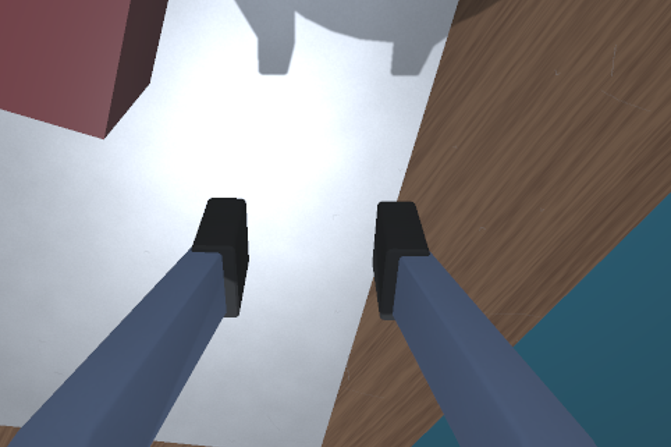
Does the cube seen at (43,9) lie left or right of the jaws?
My answer: left.

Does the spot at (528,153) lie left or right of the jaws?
My answer: right.

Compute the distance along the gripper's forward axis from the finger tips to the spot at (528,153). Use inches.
Estimated 2.6 inches.

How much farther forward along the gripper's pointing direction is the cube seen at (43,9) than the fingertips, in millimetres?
18 millimetres in the pointing direction.

